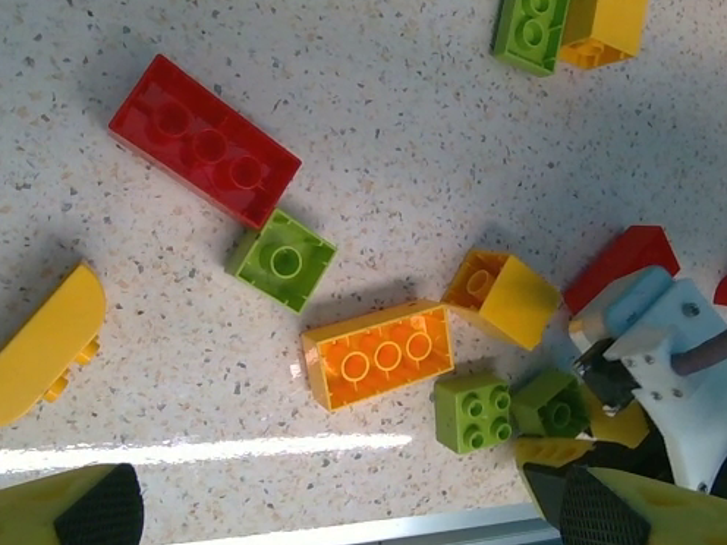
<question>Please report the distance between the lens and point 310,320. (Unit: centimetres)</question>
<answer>25.5</answer>
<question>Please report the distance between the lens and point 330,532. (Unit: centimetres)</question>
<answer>27.1</answer>
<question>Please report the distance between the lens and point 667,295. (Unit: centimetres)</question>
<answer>21.6</answer>
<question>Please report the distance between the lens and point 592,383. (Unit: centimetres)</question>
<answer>22.6</answer>
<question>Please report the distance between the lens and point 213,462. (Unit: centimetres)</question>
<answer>24.2</answer>
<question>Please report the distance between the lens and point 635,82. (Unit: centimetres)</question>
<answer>32.7</answer>
